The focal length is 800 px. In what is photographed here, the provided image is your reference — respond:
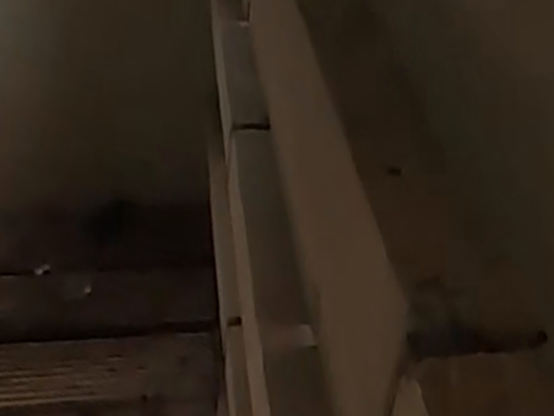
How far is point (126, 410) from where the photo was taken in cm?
121.7

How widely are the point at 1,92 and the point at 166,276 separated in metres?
0.539

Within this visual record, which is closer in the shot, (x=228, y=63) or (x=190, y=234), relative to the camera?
(x=228, y=63)

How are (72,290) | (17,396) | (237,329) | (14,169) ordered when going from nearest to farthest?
(237,329) < (17,396) < (72,290) < (14,169)

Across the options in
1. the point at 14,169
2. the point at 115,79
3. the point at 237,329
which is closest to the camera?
the point at 237,329

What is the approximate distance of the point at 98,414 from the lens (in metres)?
1.219

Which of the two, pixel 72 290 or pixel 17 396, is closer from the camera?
pixel 17 396

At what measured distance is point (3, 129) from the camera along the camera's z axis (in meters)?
1.684

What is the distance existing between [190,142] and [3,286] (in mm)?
387

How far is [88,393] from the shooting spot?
1.227 meters

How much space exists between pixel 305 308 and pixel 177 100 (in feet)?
2.852

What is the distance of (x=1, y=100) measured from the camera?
1.670m

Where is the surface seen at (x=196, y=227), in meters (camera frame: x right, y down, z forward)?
(-0.143, 0.035, 1.459)

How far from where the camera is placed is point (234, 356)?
102.7 centimetres

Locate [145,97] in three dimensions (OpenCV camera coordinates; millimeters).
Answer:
(-235, -198, 1460)

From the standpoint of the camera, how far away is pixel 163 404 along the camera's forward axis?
4.037 feet

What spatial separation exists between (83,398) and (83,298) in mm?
190

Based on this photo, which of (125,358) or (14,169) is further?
(14,169)

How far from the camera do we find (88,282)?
135.9 centimetres

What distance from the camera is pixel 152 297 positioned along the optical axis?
139.8cm

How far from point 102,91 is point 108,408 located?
603mm

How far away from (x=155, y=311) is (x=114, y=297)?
0.228 ft

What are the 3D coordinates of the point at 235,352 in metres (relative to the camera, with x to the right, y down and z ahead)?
(-0.051, 0.182, 1.021)
